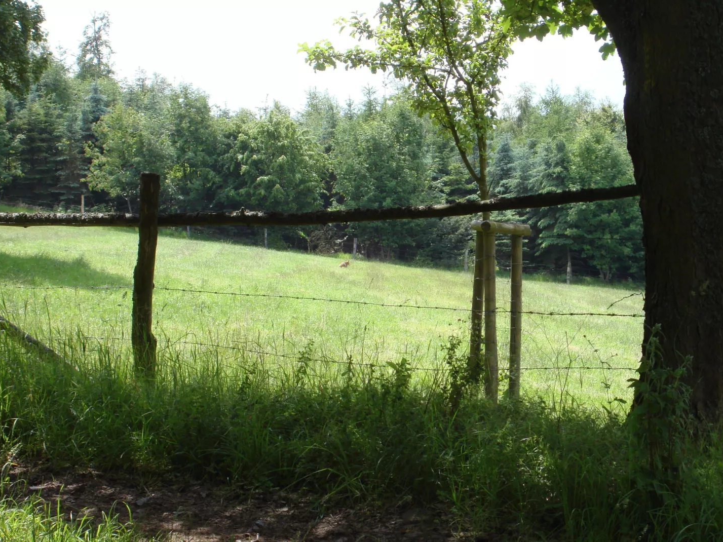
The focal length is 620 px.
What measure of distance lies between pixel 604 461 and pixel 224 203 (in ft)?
206

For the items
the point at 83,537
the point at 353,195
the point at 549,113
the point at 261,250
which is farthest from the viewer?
the point at 549,113

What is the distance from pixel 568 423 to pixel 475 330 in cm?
113

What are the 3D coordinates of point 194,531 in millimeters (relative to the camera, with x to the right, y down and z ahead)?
(-827, 1294, 3106)

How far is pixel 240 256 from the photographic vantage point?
95.8ft

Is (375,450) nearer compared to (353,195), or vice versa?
(375,450)

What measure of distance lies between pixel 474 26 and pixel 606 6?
337 centimetres

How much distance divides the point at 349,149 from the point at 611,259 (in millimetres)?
27830

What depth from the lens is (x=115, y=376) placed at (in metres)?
4.49

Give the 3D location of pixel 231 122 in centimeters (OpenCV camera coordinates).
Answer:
(-1378, -1580, 6645)

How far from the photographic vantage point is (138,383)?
439cm

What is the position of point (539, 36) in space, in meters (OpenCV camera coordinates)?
(1.67, -2.20, 5.85)

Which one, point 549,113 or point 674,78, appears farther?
point 549,113

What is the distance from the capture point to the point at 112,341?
565 cm

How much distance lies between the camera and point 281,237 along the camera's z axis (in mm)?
48095

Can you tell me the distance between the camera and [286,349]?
829 centimetres

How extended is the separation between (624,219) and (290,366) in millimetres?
42890

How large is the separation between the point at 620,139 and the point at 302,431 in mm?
56365

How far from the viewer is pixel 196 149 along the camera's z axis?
64.7m

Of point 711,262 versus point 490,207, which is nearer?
point 711,262

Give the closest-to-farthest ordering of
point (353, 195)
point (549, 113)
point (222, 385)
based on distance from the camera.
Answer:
point (222, 385)
point (353, 195)
point (549, 113)

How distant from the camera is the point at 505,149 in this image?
54.3 m

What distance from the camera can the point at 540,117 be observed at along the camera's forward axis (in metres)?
71.4
